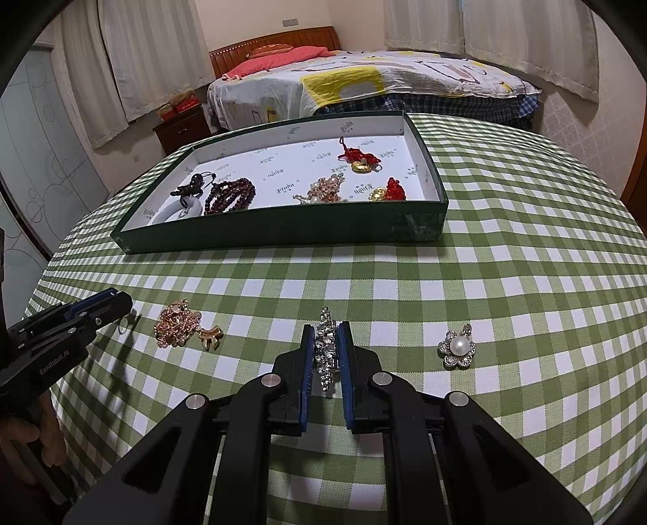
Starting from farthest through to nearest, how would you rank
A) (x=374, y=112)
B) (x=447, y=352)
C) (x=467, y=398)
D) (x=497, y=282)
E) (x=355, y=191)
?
(x=374, y=112) → (x=355, y=191) → (x=497, y=282) → (x=447, y=352) → (x=467, y=398)

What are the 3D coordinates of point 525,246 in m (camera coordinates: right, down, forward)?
(0.151, -0.018, 0.144)

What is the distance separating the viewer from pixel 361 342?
12.7cm

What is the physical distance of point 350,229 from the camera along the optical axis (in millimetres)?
162

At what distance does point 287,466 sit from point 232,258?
0.494 feet

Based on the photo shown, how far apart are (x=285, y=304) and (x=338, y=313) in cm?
3.3

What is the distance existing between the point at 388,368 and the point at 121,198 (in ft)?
1.897

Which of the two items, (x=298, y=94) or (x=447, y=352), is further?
(x=298, y=94)

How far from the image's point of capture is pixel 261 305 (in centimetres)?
15.2

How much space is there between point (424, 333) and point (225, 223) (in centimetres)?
15.1

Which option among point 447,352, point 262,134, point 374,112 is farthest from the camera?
point 262,134

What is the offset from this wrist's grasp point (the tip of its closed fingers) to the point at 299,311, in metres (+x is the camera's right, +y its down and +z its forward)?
(-0.017, -0.012, 0.016)

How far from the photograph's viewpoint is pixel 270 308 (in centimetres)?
14.9

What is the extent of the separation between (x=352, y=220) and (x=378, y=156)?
0.139 metres

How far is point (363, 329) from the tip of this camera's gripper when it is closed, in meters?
0.020

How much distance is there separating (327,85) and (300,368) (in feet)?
1.917

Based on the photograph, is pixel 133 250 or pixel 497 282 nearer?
pixel 497 282

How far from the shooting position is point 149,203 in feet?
0.846

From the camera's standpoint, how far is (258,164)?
0.934 feet

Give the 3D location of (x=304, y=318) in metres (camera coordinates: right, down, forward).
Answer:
(-0.013, 0.028, 0.141)

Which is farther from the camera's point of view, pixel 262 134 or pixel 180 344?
pixel 262 134

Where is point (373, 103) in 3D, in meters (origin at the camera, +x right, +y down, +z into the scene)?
(0.118, -0.423, 0.515)

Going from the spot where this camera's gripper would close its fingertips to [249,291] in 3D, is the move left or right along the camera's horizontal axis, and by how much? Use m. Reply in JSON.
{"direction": "left", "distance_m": 0.053}

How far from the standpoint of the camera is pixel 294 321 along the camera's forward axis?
0.142m

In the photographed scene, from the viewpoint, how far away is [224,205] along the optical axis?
9.03 inches

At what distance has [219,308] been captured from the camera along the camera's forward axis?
0.512 ft

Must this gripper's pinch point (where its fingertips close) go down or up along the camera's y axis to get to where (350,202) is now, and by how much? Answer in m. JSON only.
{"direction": "up", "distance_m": 0.077}
